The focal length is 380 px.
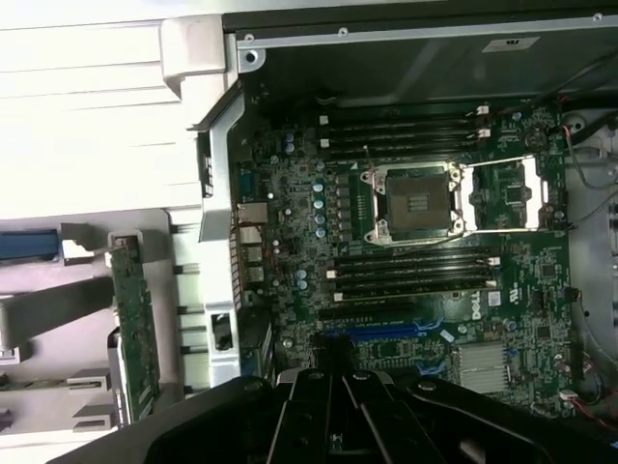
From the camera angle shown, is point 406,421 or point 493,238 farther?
point 493,238

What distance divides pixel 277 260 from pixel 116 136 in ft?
0.65

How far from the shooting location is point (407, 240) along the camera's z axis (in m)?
0.35

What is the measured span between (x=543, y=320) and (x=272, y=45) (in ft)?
1.12

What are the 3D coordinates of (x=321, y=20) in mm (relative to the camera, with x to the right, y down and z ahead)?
(7, -113, 198)

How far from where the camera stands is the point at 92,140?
36.6cm

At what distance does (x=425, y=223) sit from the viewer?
0.35 metres

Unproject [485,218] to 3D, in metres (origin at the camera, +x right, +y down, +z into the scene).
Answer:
(0.165, -0.016, 0.352)

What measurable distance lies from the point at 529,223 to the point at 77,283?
38.0cm

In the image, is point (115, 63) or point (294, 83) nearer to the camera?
point (294, 83)

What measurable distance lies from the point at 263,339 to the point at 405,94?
0.24 metres

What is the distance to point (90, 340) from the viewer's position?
36.5 cm

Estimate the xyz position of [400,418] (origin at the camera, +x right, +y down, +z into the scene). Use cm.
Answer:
(2.0, 4.0, 8.4)

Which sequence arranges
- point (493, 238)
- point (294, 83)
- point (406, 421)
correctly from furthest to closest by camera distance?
point (493, 238) → point (294, 83) → point (406, 421)

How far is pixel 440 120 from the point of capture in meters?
0.35

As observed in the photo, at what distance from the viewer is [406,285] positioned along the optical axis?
0.35m

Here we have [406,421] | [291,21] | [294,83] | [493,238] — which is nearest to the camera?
[406,421]

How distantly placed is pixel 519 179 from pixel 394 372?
21.6 centimetres

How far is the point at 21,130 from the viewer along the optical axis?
366 millimetres

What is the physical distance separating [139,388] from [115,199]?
0.583 ft

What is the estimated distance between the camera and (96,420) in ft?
1.13

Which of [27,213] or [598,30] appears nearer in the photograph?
[598,30]

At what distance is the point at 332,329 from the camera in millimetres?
353
